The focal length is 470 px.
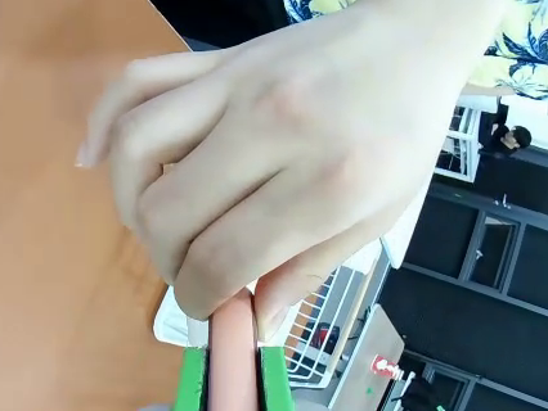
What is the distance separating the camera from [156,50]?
18.79 inches

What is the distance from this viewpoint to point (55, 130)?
39.5 centimetres

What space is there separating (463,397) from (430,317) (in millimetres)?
923

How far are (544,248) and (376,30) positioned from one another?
5.219 m

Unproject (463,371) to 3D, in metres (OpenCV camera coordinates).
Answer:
(1.983, 1.651, 4.313)

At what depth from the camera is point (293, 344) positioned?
1.026m

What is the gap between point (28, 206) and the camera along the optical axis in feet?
1.269

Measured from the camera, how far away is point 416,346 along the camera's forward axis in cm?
461.4

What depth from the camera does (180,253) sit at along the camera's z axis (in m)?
0.174

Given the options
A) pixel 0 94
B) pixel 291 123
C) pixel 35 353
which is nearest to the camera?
pixel 291 123

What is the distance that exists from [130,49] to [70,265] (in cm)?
23.2

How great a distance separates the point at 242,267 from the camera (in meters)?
0.164

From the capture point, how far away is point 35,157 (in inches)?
15.07

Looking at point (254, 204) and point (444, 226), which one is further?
point (444, 226)

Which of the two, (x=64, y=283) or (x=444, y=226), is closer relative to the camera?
(x=64, y=283)

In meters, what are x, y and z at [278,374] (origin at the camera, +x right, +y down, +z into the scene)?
(0.002, 0.052, 0.137)

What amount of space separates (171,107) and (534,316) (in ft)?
16.641

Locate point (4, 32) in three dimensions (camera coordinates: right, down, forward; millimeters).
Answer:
(-218, -150, 324)

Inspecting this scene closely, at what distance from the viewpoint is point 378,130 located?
0.163 metres

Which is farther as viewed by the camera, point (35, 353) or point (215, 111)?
point (35, 353)

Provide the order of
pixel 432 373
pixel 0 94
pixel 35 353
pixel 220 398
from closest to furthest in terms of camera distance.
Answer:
pixel 220 398
pixel 0 94
pixel 35 353
pixel 432 373

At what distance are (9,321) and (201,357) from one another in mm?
343

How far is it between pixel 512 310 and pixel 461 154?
173.2cm
